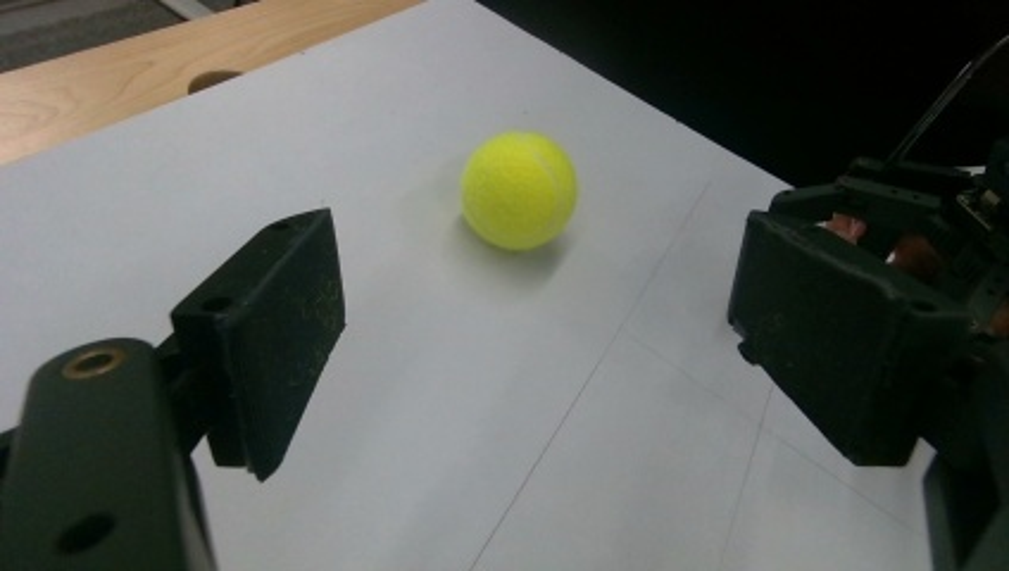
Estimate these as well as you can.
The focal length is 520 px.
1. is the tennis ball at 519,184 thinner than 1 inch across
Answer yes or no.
no
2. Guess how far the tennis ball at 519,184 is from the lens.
The depth is 26.7 centimetres.
